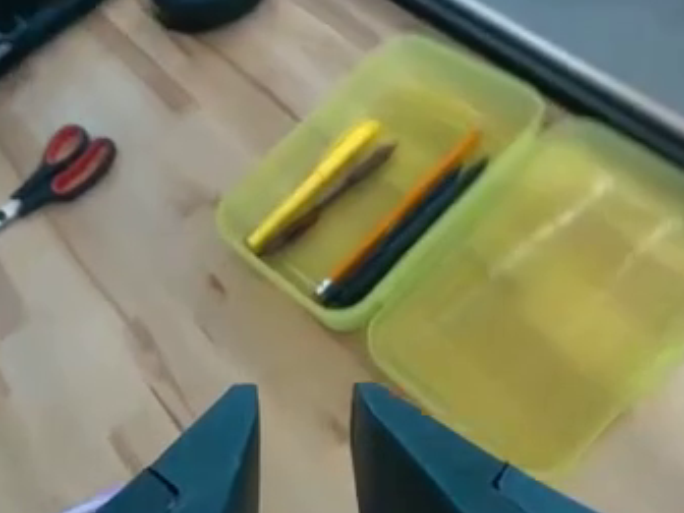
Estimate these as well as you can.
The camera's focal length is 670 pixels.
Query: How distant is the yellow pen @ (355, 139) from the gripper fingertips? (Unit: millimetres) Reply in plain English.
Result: The separation between the fingertips and the yellow pen measures 424 millimeters.
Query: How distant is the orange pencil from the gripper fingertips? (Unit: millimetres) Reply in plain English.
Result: The separation between the fingertips and the orange pencil measures 412 millimeters.
